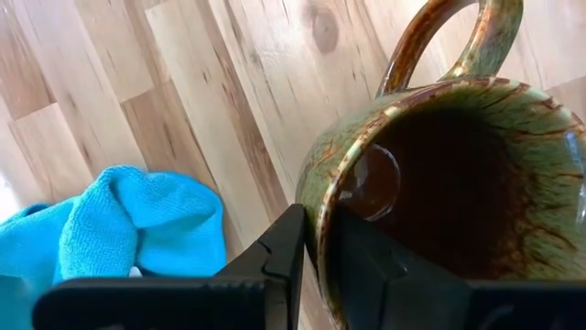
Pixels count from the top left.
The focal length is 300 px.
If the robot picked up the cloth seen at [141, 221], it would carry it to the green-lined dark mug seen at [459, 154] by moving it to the right in the frame.
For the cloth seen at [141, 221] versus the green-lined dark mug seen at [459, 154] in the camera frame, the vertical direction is down.
